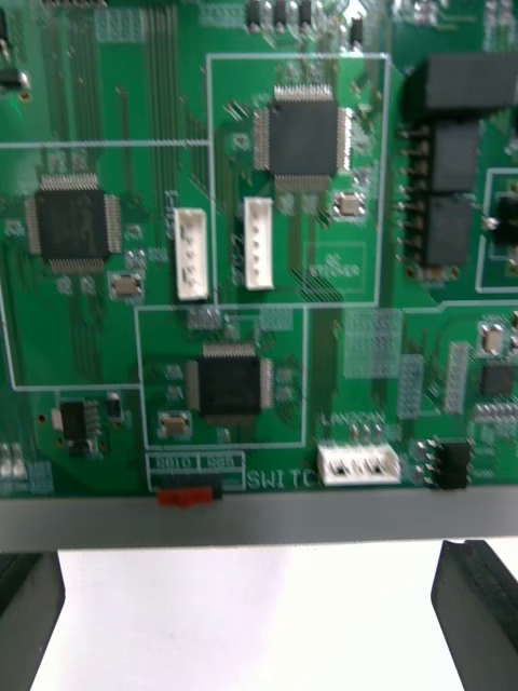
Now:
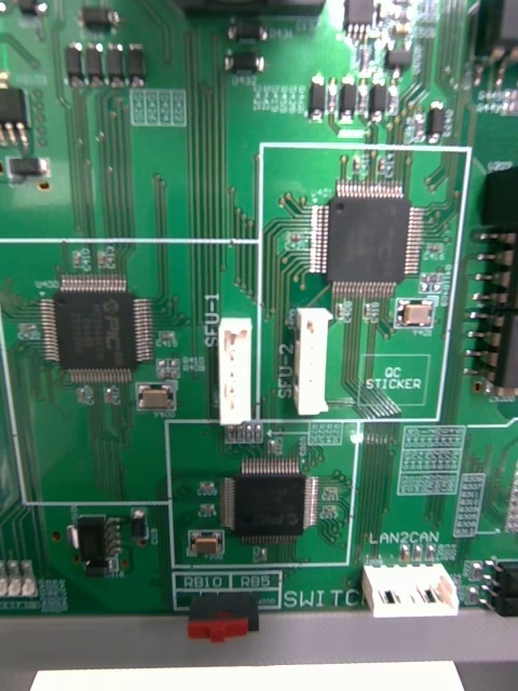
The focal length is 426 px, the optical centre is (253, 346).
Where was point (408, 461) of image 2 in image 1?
[352, 344]
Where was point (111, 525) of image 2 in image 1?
[90, 408]
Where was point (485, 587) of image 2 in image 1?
[429, 467]
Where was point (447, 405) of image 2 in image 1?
[383, 290]
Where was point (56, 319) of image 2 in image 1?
[38, 215]
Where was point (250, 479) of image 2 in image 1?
[212, 362]
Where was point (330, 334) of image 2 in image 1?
[275, 224]
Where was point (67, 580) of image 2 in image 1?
[52, 462]
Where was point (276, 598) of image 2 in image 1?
[240, 478]
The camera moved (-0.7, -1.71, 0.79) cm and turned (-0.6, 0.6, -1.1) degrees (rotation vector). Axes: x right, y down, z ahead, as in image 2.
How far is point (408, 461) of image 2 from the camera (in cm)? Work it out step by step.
Same point in image 1: (352, 344)
Lens distortion: small
Corrected for the turn = (352, 344) rotated by (0.6, -0.6, 1.1) degrees = (347, 341)
Shift in y = 341 - 461 = -120 px
Pixels from centre = 341 - 346 = -5 px
Depth = (focal length * move down - pixels from centre * move ahead) / shift = (426 * (-1.71) - (-5) * 0.79) / (-120) = (-728.46 - (-3.95)) / (-120) = -724.51 / (-120) = 6.0 cm
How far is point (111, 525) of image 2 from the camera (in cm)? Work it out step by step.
Same point in image 1: (90, 408)
Lens distortion: small
Corrected for the turn = (90, 408) rotated by (0.6, -0.6, 1.1) degrees = (84, 401)
Shift in y = 401 - 525 = -124 px
Pixels from centre = 401 - 346 = 55 px
Depth = (focal length * move down - pixels from centre * move ahead) / shift = (426 * (-1.71) - 55 * 0.79) / (-124) = (-728.46 - 43.45) / (-124) = -771.91 / (-124) = 6.2 cm
